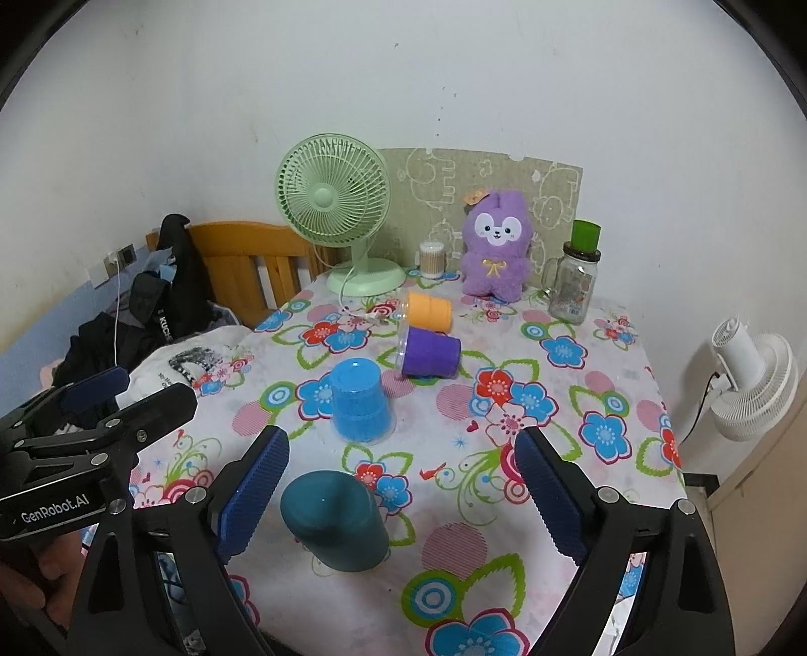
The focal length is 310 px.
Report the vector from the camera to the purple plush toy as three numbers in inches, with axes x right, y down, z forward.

(7.1, -8.4, 21.1)

